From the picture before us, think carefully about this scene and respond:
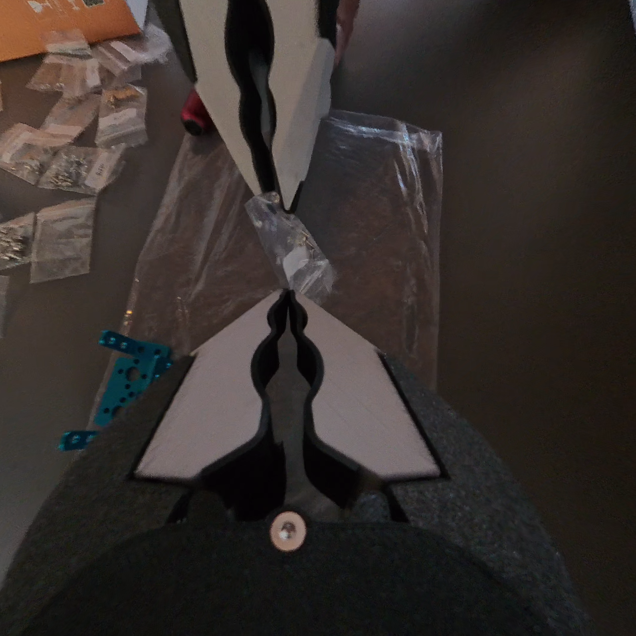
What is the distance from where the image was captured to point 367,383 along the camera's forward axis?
0.09 m

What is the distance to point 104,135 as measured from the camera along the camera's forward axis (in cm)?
22.5

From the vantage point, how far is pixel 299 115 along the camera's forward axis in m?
0.14

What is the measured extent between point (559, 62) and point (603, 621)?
0.30m

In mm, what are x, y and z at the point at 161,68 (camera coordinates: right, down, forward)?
(-126, -199, 250)

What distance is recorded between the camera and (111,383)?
0.17m

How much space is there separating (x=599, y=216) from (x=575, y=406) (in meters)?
0.11

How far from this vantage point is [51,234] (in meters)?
0.20

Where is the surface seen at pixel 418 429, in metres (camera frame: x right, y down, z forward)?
(0.022, 0.025, 0.075)

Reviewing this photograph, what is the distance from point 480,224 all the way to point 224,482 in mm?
188

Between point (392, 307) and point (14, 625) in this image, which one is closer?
point (14, 625)

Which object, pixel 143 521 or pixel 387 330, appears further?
pixel 387 330

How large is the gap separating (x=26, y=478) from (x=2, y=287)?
118 millimetres

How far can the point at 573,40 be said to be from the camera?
0.23m

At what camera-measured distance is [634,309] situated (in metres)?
0.17

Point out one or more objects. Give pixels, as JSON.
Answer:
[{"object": "large clear plastic bag", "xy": [374, 197]}, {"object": "small clear plastic bag", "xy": [291, 246]}]

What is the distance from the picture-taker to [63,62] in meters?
0.25

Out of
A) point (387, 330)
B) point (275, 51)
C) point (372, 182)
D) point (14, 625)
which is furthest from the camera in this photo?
point (372, 182)
